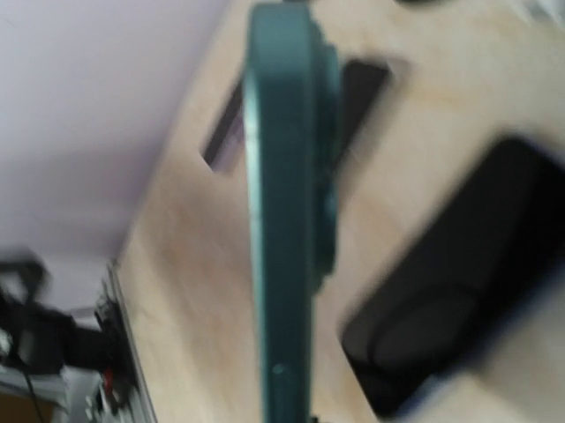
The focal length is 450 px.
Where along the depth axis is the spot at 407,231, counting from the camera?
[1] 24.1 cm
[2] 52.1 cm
[1]
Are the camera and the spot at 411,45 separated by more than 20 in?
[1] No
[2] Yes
[1]
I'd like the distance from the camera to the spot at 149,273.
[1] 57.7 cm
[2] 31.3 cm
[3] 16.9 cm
[1]
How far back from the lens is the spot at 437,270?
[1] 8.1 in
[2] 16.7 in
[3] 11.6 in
[1]
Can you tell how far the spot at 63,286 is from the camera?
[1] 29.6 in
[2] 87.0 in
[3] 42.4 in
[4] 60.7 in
[1]
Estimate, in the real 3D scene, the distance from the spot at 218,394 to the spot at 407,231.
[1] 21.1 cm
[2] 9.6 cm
[1]
